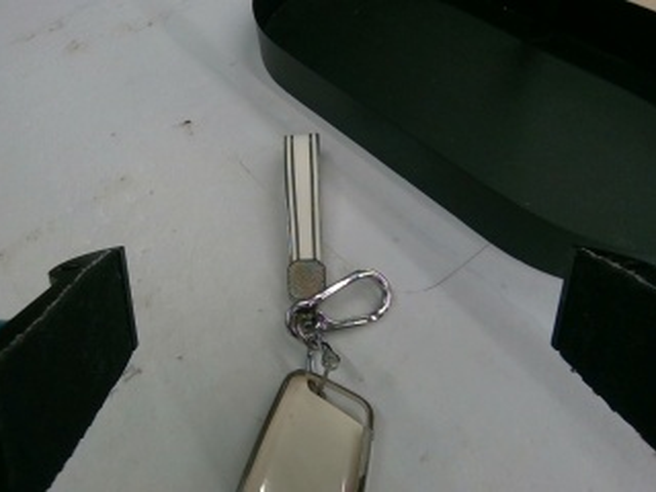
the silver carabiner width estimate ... 1.9 centimeters
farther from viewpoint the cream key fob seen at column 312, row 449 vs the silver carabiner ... the silver carabiner
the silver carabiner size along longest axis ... 4.6 centimeters
